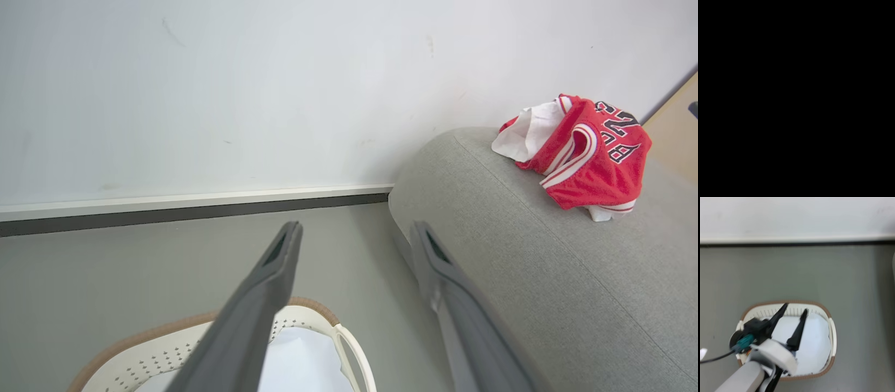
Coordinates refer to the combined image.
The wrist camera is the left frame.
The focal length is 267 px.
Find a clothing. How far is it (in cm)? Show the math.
Position in the image: (589, 152)
Edges: (532, 107), (638, 196)
Apparent size = sqrt((638 - 532)**2 + (196 - 107)**2) = 138 px
True size ~ 19.5 cm
Distance = focal length * true size / apparent size = 267 * 19.5 / 138 = 37.7 cm
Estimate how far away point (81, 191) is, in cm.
44.5
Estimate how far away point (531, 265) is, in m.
0.373
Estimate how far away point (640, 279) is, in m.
0.321
